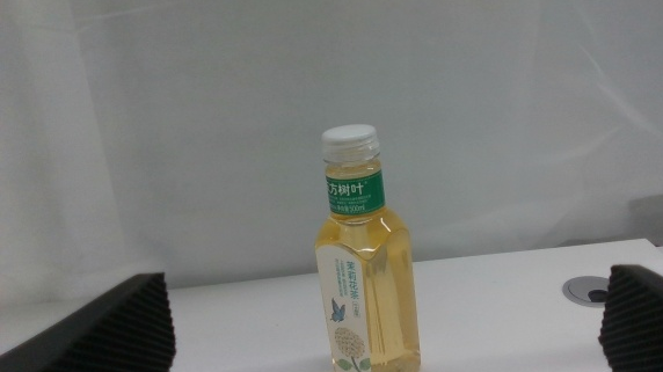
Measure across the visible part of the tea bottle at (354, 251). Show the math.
Actual size ≈ 7.1 cm
Opposite edges: (315, 255), (411, 247)
Size in pixels = √((411 − 315)² + (255 − 247)²) = 96 px
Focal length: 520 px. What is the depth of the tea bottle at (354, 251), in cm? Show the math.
Distance = focal length × actual size / size in pixels = 520 × 7.1 / 96 = 38.5 cm
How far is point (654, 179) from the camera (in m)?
0.627
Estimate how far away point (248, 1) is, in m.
0.529
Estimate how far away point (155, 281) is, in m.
0.114
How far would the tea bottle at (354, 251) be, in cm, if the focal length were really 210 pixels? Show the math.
Distance = focal length × actual size / size in pixels = 210 × 7.1 / 96 = 15.5 cm
